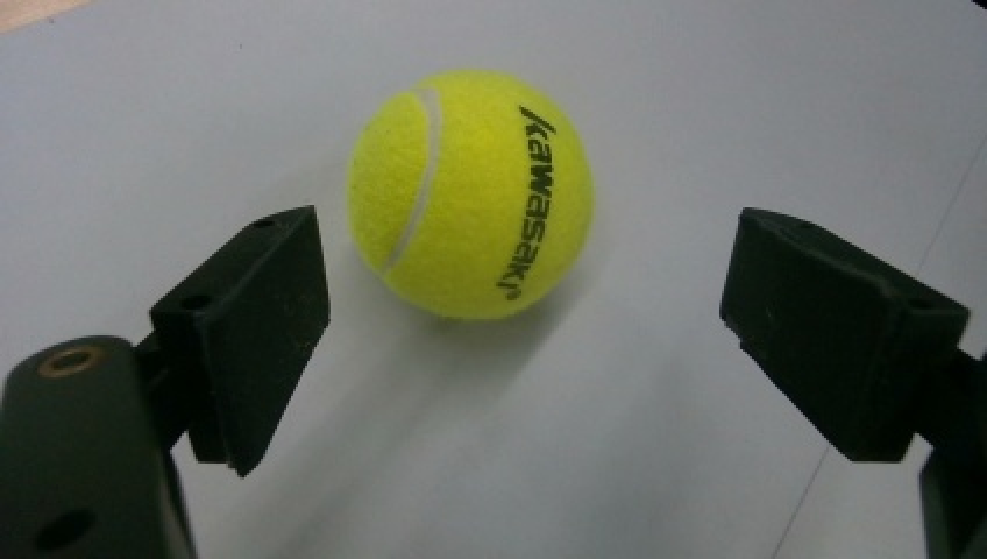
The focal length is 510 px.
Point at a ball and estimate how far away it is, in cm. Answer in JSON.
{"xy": [473, 192], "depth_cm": 10.8}
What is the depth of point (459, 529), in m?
0.131
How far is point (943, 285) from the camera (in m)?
0.200
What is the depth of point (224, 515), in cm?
12.5
